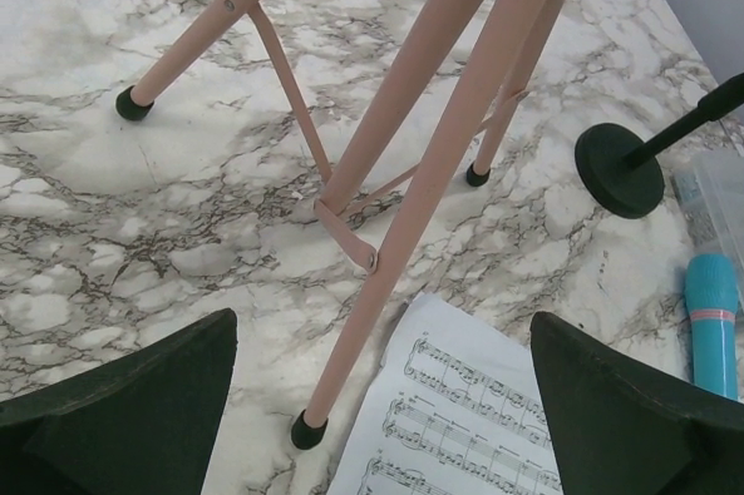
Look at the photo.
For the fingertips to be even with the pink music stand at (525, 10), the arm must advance 7cm.
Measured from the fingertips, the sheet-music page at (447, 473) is 23cm away.
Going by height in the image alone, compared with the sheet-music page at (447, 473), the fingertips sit higher.
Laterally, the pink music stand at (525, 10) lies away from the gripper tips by 4cm to the right.
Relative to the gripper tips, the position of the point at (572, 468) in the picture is lower.
